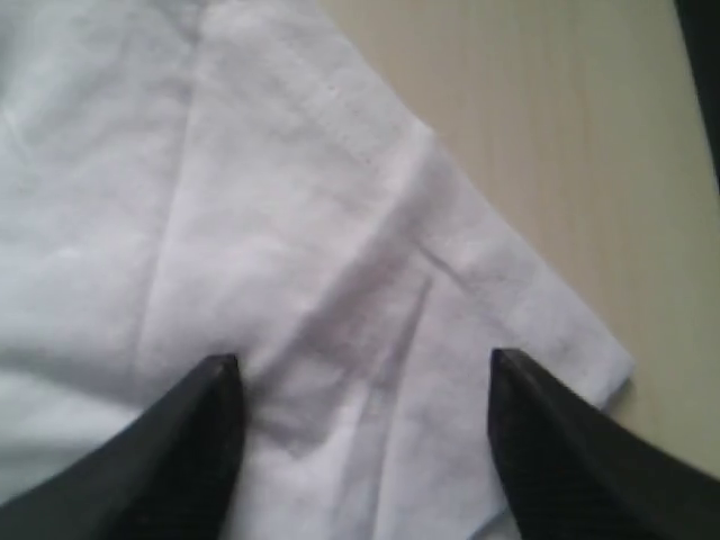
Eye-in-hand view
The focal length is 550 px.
Question: pixel x=704, y=349 or pixel x=145, y=485 nearer to camera
Answer: Pixel x=145, y=485

Question: How far off is pixel x=519, y=147 from whoever took this picture? Round it.
Answer: 15cm

Question: Find out if pixel x=451, y=396 is farther than 30cm from the camera
Answer: No

